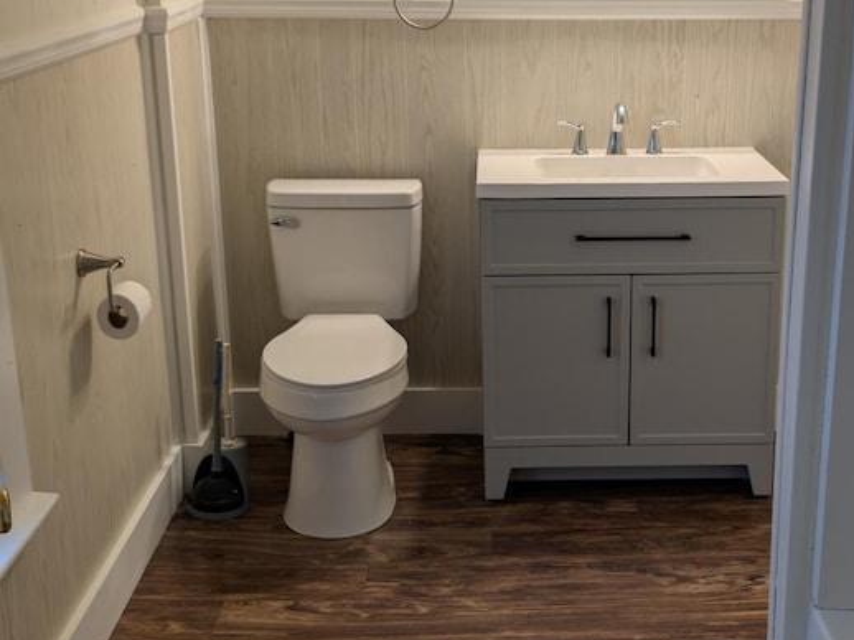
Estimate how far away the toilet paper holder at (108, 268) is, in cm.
277.0
